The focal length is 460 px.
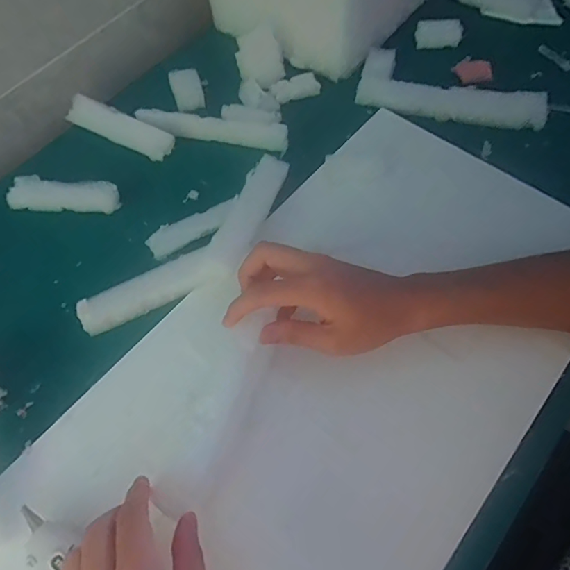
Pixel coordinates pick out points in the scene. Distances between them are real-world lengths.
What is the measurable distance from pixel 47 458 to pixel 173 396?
0.351ft

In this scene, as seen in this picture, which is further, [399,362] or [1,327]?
[1,327]

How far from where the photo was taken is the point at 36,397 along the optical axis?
0.410m

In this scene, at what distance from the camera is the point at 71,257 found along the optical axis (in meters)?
0.477

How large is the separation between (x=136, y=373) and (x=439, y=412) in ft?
0.862

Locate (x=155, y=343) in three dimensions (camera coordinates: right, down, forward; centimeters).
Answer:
(-11.8, 5.3, 42.3)

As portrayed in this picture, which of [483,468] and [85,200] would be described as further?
[85,200]

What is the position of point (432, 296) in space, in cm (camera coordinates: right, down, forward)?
(11.5, 0.9, 36.1)

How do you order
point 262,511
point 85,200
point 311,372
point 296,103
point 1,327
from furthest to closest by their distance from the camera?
point 296,103
point 85,200
point 1,327
point 311,372
point 262,511

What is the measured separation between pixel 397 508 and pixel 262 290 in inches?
7.76

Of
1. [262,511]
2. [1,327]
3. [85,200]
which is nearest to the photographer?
[262,511]

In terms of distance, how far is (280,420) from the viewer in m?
0.381

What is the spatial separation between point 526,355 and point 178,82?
1.583 ft

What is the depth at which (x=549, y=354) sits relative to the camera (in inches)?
15.43

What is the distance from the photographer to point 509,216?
1.587 feet

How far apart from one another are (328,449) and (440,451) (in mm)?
91

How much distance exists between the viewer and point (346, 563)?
13.33 inches

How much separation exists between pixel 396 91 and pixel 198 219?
0.900ft

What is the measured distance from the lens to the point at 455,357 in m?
0.396

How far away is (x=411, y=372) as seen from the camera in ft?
1.290

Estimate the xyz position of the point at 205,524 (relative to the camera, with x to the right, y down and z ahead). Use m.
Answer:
(-0.060, 0.181, 0.349)

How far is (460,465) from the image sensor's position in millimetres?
368
